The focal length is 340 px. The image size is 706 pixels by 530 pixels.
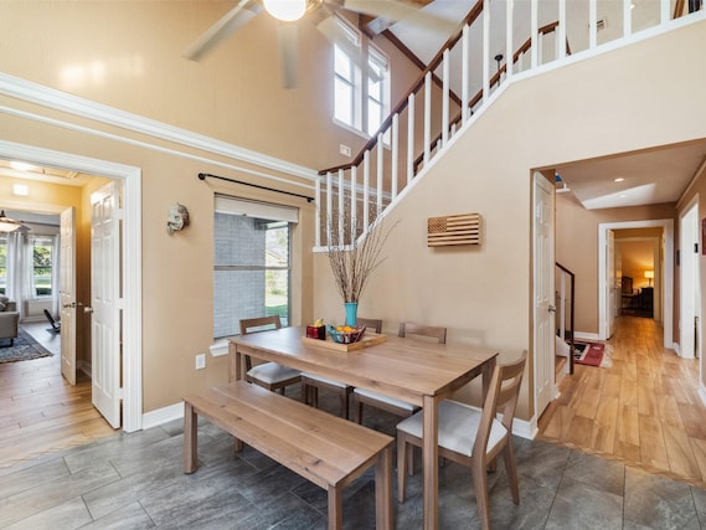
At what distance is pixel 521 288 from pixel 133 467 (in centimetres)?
304

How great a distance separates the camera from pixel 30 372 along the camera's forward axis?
428cm

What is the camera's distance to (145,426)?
2804 millimetres

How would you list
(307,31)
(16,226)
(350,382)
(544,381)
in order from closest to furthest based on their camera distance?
(350,382) → (544,381) → (307,31) → (16,226)

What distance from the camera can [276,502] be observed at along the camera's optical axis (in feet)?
6.36

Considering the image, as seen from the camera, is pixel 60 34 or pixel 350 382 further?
pixel 60 34

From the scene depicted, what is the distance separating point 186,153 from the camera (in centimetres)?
305

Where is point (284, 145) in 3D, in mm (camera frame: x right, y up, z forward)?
(-782, 1374, 3890)

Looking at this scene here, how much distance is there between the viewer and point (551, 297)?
311 centimetres

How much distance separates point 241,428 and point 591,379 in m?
4.06

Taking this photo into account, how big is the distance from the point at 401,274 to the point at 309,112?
95.2 inches

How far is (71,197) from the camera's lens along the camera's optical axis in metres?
4.68

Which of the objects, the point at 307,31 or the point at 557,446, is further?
the point at 307,31

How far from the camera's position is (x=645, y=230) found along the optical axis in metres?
7.58

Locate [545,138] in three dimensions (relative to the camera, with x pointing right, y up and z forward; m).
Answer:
(1.45, 0.95, 2.51)

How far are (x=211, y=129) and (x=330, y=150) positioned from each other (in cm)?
170

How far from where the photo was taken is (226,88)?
10.9 ft

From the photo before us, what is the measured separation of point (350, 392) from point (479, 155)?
222 centimetres

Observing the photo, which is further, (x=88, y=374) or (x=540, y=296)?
(x=88, y=374)

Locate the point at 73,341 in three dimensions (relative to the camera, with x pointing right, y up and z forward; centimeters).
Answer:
(-308, -85, 376)

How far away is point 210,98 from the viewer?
3.21 m

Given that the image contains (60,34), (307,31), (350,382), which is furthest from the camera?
(307,31)

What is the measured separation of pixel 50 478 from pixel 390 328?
9.01 feet
